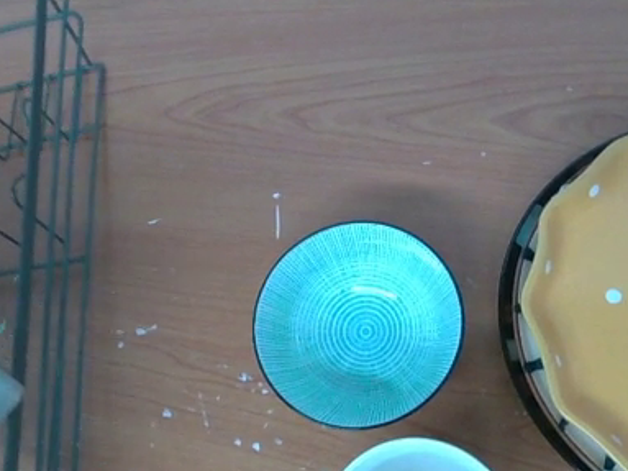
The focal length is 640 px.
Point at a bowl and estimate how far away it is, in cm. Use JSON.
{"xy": [358, 324], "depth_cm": 38.4}
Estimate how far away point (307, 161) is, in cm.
44.1
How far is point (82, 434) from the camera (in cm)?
42.4
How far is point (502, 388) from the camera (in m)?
0.36
